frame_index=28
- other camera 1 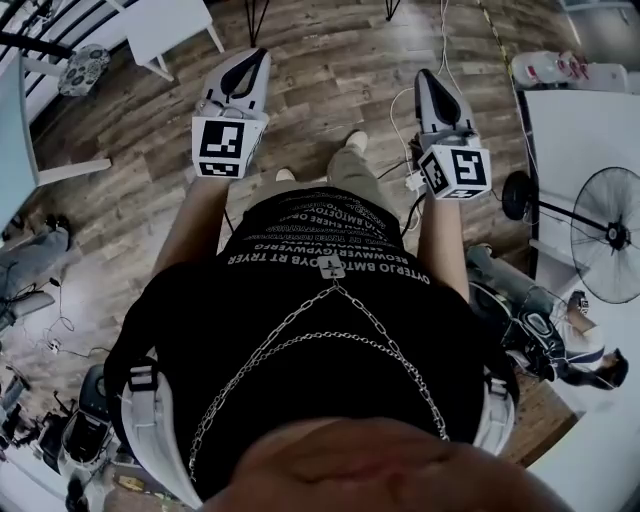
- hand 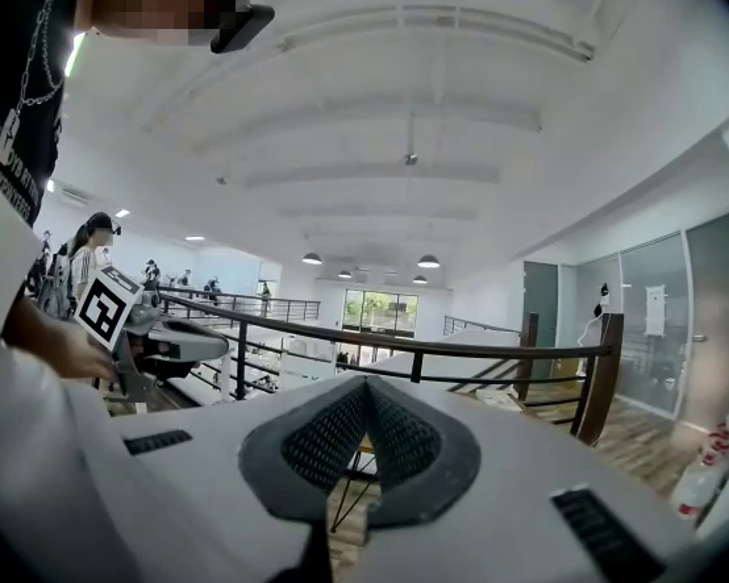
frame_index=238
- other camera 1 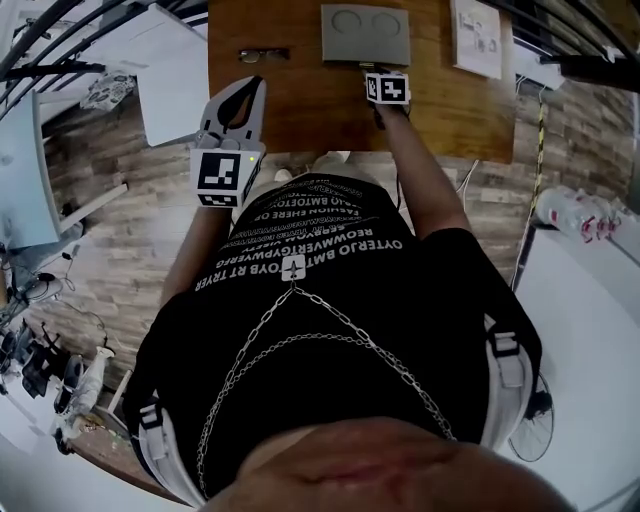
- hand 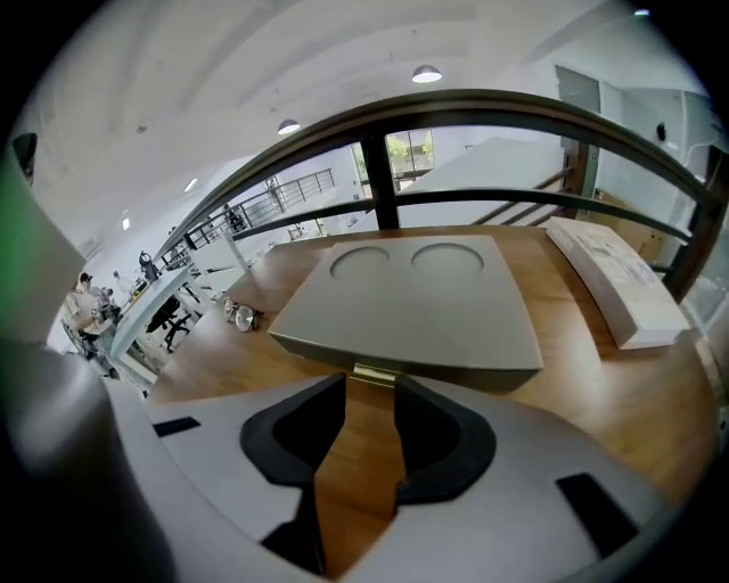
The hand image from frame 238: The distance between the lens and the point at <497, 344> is 0.3 feet.
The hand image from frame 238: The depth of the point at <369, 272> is 0.7 feet.
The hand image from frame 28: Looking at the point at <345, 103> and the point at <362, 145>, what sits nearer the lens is the point at <345, 103>.
